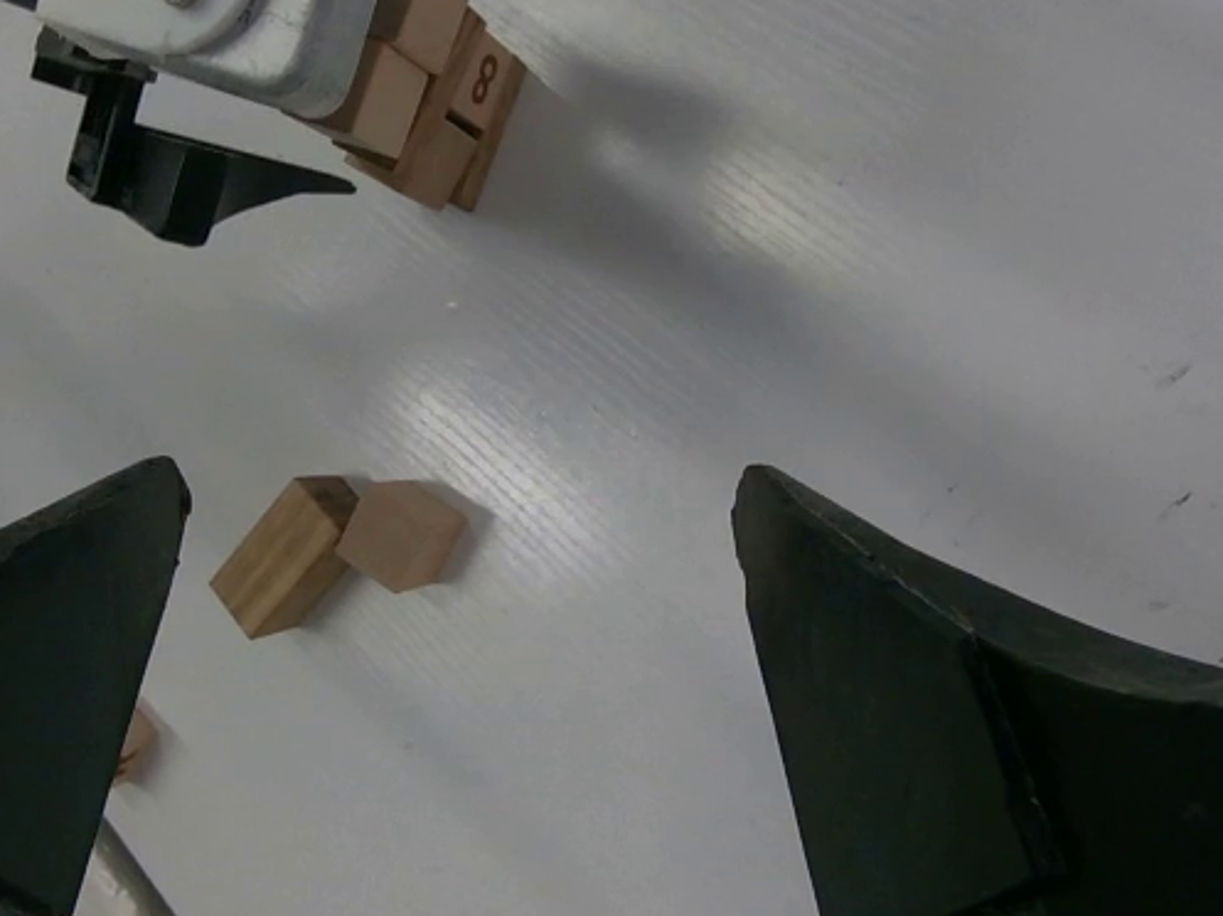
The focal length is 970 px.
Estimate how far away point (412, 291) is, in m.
0.383
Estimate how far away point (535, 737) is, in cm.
34.7
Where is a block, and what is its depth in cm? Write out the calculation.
Location: (281, 572)
Edges: (239, 621), (349, 489)
Apparent size = sqrt((349 - 239)^2 + (621 - 489)^2) = 172 px
True size ≈ 6.5 cm
Distance = focal length * true size / apparent size = 970 * 6.5 / 172 = 36.7 cm
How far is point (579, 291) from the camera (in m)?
0.353
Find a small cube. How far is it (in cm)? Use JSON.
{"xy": [424, 1], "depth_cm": 29.2}
